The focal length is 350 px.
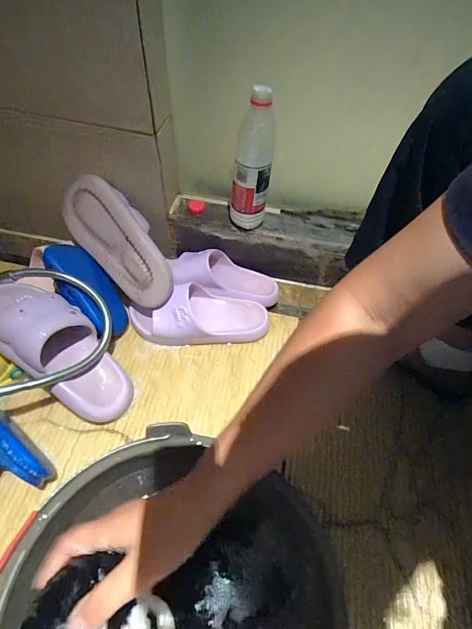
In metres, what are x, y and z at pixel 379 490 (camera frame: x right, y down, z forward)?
(0.202, 0.249, 0.496)

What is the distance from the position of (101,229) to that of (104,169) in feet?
0.328

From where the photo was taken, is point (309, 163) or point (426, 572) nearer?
point (426, 572)

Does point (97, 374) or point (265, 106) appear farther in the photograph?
point (97, 374)

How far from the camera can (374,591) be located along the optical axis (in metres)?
0.435

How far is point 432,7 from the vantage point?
1.390 feet

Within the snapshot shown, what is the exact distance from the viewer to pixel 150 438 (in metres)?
0.351

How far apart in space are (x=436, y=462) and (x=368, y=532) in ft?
0.449

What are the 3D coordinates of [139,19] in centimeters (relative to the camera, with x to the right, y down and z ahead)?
(-11.3, -34.6, 41.1)

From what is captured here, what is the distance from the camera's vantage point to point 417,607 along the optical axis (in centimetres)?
42.4

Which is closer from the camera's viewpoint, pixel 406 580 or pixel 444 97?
pixel 444 97

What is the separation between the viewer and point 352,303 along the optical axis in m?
0.291

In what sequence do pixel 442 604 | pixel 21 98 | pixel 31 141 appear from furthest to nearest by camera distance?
pixel 31 141 > pixel 21 98 > pixel 442 604

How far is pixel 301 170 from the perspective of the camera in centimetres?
55.5

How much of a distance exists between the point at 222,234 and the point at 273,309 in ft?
0.568

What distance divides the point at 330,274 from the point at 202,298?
25.3cm

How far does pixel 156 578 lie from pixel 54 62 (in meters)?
0.569

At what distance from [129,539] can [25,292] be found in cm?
42.8

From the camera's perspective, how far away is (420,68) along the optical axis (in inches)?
19.23

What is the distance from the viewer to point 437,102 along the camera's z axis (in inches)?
12.65

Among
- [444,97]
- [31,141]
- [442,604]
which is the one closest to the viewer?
[444,97]

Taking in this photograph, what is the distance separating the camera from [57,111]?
20.34 inches

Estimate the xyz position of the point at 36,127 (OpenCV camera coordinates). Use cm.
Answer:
(-32.0, -30.0, 56.3)
